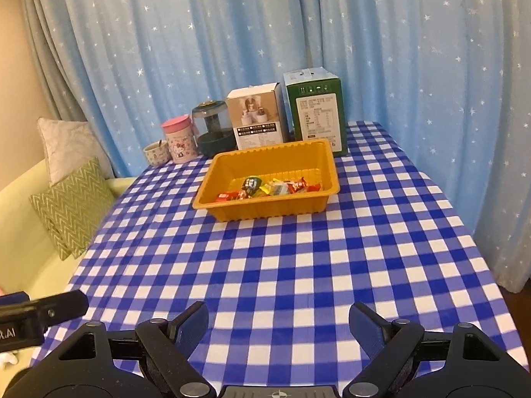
The physical width of the orange plastic tray comes out to 27 cm.
Of the white box and the green carton, the camera is closer to the green carton.
Between the white cushion at (x=71, y=144) and the orange plastic tray, the one that lies farther from the camera is the white cushion.
